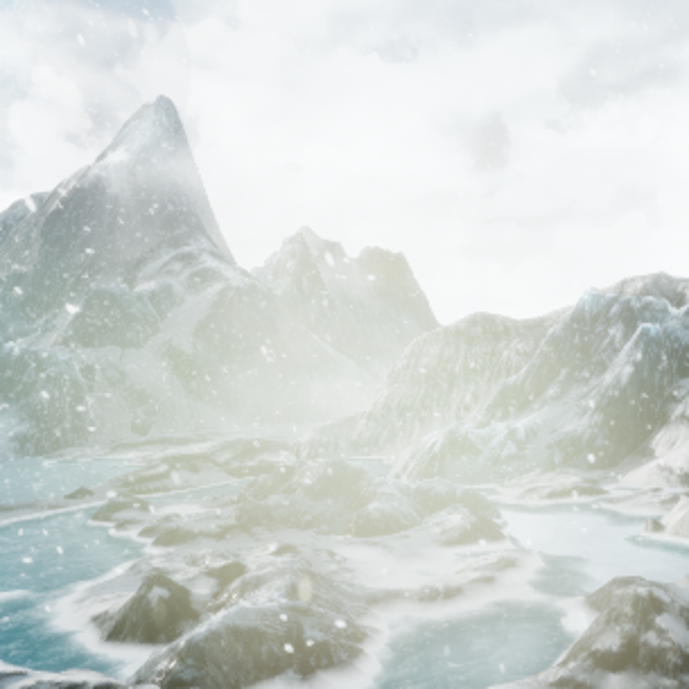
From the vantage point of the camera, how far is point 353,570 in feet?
33.4

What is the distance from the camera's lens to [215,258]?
60357 mm

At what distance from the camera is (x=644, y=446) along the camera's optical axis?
58.8 feet

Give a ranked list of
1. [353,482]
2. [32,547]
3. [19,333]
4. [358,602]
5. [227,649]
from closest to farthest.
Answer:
[227,649] → [358,602] → [353,482] → [32,547] → [19,333]

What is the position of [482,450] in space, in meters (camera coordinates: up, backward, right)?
(-2.74, -18.66, 3.63)

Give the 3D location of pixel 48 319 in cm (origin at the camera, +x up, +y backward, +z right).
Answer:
(199, -5779, -2257)

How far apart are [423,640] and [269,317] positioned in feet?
148

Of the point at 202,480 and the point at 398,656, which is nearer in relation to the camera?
the point at 398,656

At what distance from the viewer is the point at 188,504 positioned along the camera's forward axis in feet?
57.7

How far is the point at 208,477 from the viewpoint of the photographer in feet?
70.7

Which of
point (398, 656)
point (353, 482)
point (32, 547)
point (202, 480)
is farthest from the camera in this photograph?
point (202, 480)

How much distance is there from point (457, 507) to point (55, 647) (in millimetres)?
6908

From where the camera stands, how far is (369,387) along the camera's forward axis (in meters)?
59.9

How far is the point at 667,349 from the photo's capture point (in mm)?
20480

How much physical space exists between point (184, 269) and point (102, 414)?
18.1 metres

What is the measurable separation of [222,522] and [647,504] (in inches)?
304

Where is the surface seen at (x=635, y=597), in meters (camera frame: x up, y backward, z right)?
(-2.27, -6.46, 2.64)

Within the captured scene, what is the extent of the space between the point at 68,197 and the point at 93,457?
4106cm

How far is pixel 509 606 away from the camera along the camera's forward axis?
28.0ft

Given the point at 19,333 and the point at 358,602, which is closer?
the point at 358,602

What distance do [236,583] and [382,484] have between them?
5167 mm

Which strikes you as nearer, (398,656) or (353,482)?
(398,656)

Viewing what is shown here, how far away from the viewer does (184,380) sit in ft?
153
